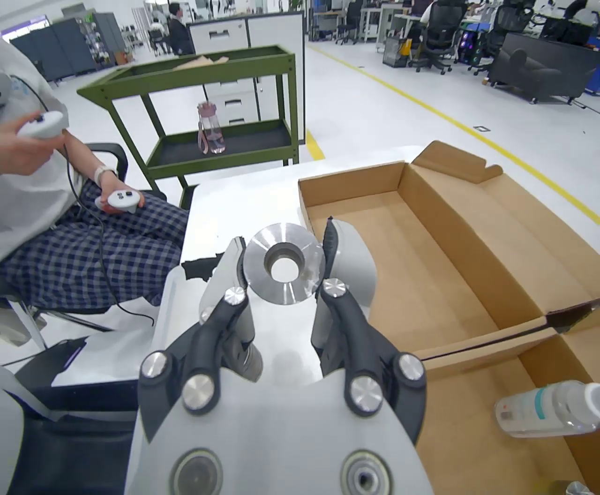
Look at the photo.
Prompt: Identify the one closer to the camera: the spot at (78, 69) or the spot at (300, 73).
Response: spot at (300, 73)

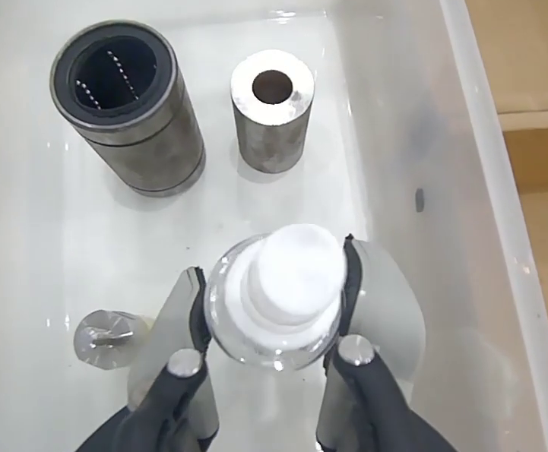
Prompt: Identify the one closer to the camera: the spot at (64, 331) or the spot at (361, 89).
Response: spot at (64, 331)

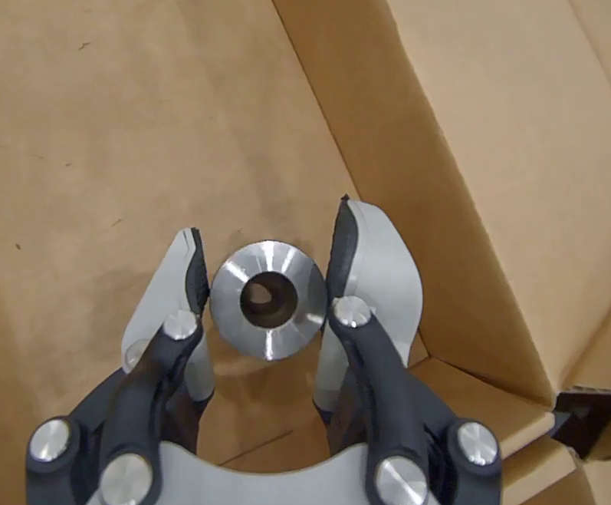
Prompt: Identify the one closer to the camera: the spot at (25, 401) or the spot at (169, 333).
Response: spot at (169, 333)

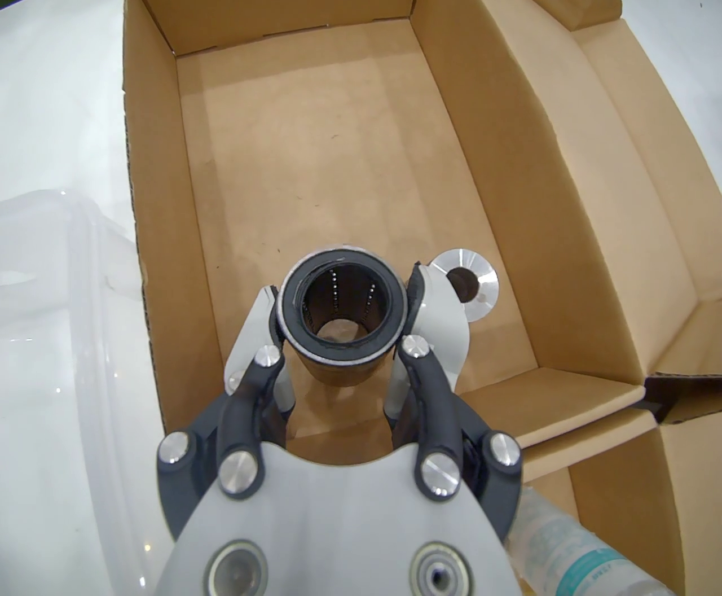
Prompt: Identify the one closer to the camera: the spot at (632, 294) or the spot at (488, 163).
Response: spot at (632, 294)

